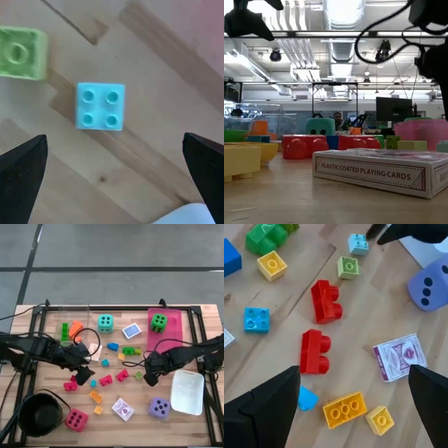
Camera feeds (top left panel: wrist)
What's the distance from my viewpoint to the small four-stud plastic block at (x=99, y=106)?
About 13.7 cm
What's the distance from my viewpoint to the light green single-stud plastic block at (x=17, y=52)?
About 13.4 cm
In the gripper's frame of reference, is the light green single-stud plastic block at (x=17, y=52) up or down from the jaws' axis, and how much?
Up 4.5 cm
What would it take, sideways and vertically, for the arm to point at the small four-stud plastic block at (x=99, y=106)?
Left 1.2 cm and up 1.0 cm
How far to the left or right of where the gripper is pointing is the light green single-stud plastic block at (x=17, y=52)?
Left 6.6 cm
